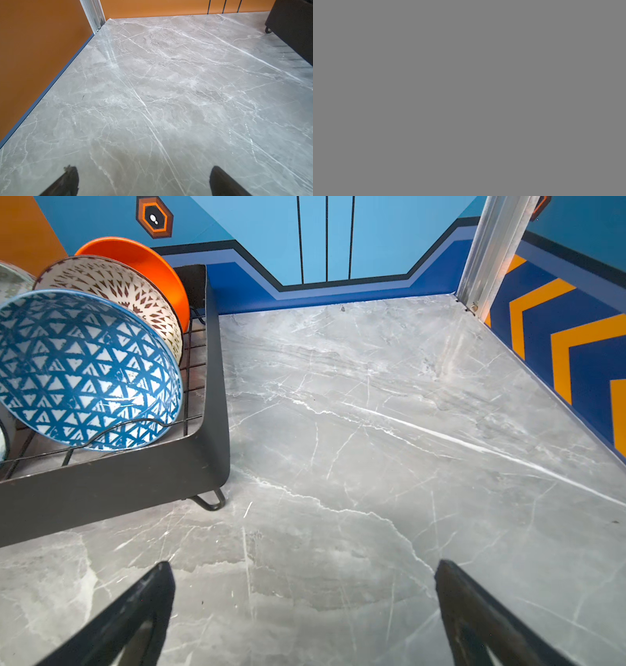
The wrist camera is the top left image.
Input: Which is closer to the camera if you compare the spot at <41, 41> and the bare marble tabletop near <166, 82>?
Output: the bare marble tabletop near <166, 82>
Input: Is the spot at <95, 52> nearer the camera than the spot at <122, 9> is? (yes/no)
Output: yes
Input: The spot at <124, 143> is less than 0.3 metres from camera, true? (yes/no)
Output: yes
Input: how far away is the spot at <122, 9> from the bare marble tabletop near <166, 82>
Output: about 0.330 metres
Input: please estimate depth for the spot at <96, 100>
Output: about 0.213 metres
Input: Can you estimate how far the spot at <152, 33> is from the spot at <96, 100>?
Output: about 0.204 metres
